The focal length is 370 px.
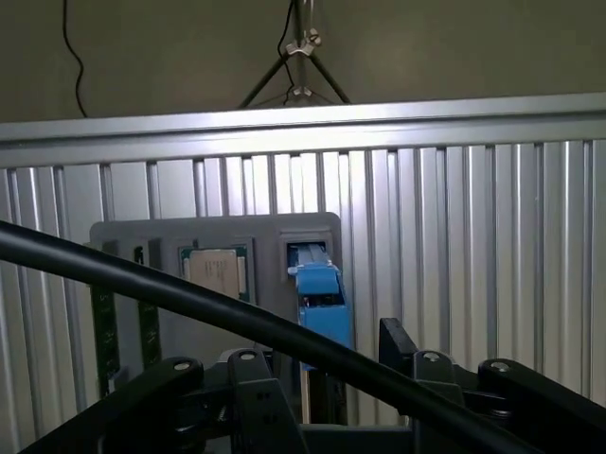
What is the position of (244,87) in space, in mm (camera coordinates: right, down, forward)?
(-180, -446, 1153)

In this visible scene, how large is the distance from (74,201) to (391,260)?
0.271 meters

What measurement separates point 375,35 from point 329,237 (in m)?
1.105

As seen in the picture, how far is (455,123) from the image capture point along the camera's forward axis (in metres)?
0.306

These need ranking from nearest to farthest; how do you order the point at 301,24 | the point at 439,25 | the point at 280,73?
the point at 301,24 → the point at 280,73 → the point at 439,25

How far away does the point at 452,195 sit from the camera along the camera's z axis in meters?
0.309

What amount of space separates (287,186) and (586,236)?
256mm

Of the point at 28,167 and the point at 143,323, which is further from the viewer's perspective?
the point at 28,167

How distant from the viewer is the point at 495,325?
31.5cm

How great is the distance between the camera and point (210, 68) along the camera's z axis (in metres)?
1.152

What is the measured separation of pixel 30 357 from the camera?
12.68 inches

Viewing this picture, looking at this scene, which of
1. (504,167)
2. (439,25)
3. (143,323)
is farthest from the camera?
(439,25)

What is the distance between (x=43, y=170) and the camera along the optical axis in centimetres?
30.9

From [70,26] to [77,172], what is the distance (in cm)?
115.8

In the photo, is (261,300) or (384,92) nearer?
(261,300)

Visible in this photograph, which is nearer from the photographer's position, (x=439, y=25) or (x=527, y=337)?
(x=527, y=337)

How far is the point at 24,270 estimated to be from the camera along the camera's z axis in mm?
317

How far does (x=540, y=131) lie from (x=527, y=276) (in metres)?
0.121

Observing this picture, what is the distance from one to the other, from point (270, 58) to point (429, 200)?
1.007 metres

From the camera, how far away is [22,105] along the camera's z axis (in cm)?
116.1

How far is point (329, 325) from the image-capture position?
0.150 metres

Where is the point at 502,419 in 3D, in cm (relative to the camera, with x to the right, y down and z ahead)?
(5.1, 4.8, 9.5)

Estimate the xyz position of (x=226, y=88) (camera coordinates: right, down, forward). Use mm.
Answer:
(-236, -444, 1153)
